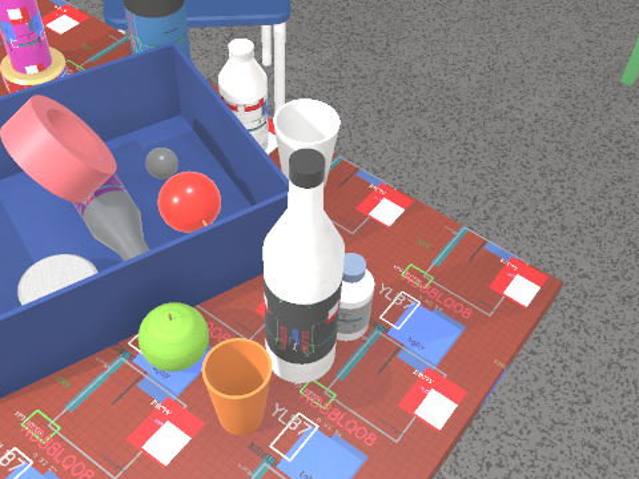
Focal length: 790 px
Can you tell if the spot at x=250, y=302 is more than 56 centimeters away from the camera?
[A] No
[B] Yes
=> [B] Yes
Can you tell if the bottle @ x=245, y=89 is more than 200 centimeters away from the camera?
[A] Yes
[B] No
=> [B] No
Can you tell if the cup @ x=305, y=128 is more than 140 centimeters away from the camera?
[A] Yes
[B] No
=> [B] No
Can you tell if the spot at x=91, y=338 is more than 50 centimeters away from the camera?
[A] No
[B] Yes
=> [B] Yes
